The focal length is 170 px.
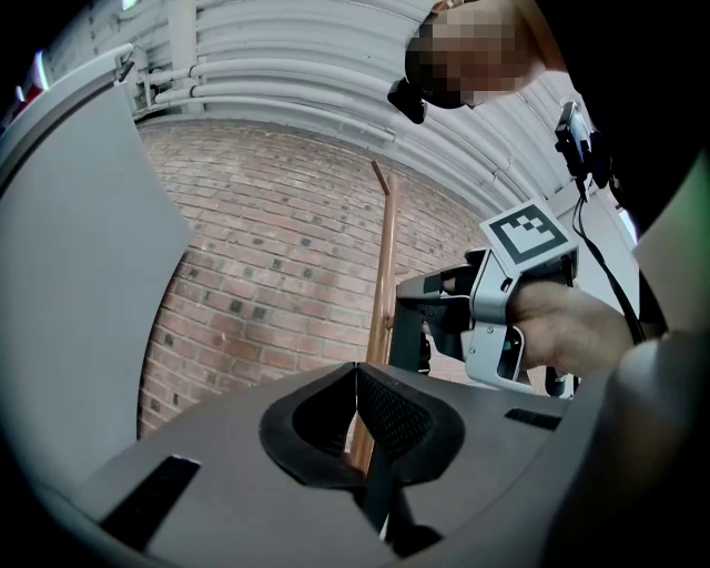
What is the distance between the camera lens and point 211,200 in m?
0.54

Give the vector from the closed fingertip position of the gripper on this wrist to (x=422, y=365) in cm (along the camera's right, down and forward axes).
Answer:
(7.5, 4.9, 7.6)

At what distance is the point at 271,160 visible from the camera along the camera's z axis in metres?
0.71

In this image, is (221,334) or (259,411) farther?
(221,334)

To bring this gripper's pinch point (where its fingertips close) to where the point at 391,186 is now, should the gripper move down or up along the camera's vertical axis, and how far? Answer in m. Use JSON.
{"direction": "up", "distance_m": 0.310}

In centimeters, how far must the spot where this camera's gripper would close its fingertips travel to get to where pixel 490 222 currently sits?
16.1

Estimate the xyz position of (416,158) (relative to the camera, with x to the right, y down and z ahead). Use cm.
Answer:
(45.6, -92.3, 103.0)

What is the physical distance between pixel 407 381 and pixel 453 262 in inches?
36.39

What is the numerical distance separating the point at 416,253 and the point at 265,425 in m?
0.81

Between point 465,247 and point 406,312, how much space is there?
38.53 inches

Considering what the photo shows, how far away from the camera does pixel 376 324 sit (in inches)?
10.36

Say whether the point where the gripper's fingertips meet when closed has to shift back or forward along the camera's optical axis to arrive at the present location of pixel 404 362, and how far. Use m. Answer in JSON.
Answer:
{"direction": "forward", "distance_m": 0.085}

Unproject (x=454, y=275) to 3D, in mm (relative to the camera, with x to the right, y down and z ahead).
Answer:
(100, -7, 154)

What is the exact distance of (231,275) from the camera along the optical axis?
485 millimetres

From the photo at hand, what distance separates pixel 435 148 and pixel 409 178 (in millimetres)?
337

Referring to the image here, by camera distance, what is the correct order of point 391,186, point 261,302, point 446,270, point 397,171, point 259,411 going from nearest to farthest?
point 259,411 < point 446,270 < point 391,186 < point 261,302 < point 397,171

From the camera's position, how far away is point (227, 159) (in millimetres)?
638

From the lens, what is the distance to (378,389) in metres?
0.08

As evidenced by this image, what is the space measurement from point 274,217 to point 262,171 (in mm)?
324

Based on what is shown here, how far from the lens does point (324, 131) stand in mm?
958

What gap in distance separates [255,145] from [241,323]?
983mm

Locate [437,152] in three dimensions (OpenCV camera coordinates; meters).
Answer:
(0.619, -0.976, 0.991)

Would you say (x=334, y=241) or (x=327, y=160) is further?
(x=327, y=160)

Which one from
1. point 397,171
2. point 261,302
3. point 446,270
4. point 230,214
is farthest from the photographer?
point 397,171

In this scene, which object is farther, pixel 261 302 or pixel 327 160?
pixel 327 160

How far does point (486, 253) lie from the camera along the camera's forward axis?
11.8 centimetres

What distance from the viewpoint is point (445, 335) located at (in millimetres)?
182
